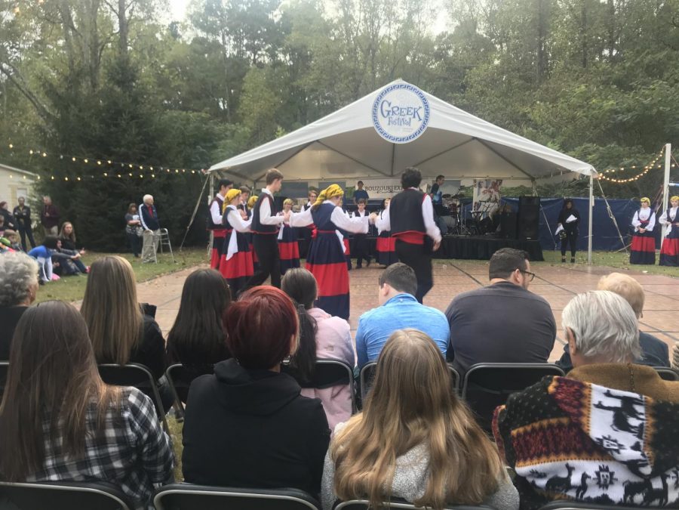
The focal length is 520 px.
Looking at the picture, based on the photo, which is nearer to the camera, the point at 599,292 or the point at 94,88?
the point at 599,292

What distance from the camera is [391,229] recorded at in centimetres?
593

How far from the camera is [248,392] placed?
1.51 metres

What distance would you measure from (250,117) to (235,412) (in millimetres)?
31987

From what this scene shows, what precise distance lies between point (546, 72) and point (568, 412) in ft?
95.9

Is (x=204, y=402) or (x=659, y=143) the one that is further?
(x=659, y=143)

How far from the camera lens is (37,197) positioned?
1769 centimetres

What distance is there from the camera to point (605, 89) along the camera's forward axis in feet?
70.4

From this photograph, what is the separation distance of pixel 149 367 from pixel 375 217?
4.20m

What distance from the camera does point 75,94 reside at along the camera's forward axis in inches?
653

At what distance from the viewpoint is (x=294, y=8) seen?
36500mm

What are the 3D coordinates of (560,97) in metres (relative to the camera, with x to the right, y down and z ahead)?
(9.97, -7.09, 23.28)

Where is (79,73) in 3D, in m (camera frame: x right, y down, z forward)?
(-8.95, -6.24, 17.75)

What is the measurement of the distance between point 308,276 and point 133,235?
1179 cm

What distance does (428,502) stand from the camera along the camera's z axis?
51.2 inches

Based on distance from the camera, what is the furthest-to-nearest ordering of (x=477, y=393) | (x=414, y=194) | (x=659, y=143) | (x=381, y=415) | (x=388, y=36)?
(x=388, y=36)
(x=659, y=143)
(x=414, y=194)
(x=477, y=393)
(x=381, y=415)

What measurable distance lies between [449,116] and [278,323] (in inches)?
330

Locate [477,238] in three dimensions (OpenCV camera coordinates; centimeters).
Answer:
(359, -43, 1345)

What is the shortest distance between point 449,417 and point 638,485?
0.49m

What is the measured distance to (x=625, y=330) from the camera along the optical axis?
1.63 metres

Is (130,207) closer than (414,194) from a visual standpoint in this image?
No

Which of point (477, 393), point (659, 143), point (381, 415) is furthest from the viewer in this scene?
point (659, 143)

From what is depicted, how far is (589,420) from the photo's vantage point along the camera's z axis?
1311 millimetres
